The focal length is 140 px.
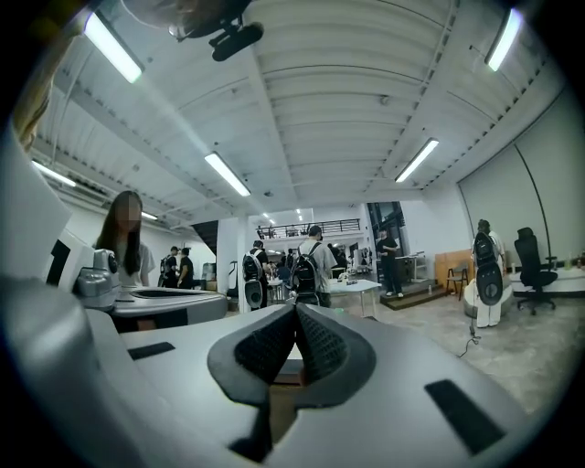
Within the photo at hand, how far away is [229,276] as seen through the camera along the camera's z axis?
4059mm

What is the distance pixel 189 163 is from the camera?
203.0cm

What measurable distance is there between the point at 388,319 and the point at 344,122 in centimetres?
344.9

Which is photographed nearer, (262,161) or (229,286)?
(262,161)

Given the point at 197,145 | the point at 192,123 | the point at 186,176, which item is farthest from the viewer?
the point at 186,176

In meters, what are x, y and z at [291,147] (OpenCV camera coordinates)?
(-0.073, -1.496, 2.094)

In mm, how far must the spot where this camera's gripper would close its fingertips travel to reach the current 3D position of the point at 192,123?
2459

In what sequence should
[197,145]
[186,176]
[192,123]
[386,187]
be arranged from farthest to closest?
[386,187] > [186,176] > [197,145] > [192,123]

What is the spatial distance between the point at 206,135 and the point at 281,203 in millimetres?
2567

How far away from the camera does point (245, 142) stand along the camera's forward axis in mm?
1862

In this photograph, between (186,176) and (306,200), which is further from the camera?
(306,200)

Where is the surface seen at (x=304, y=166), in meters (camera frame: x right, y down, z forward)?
(0.188, -1.405, 2.610)

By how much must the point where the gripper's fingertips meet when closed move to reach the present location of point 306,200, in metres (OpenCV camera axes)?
(0.327, -1.081, 3.767)

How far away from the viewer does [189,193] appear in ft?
9.665

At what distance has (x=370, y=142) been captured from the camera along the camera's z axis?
6.351 feet

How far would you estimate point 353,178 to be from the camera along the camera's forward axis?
289.9 cm

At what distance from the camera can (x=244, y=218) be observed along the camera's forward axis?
3.977 meters

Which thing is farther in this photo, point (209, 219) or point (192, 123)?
point (209, 219)

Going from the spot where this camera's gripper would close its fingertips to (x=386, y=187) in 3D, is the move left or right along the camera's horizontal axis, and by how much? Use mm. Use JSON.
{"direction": "right", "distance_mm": 2599}

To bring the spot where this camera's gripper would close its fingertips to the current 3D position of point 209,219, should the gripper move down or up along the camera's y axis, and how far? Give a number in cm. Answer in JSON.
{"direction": "up", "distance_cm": 60.1}

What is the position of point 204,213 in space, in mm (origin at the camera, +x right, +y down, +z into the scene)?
(-3014, -768, 4075)

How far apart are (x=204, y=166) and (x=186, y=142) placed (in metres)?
0.656

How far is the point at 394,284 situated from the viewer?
2960mm

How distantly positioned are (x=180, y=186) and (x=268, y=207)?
2367 mm

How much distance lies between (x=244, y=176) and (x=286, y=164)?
1.018 m

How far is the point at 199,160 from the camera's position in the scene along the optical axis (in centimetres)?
203.8

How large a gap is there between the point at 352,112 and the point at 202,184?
3.234m
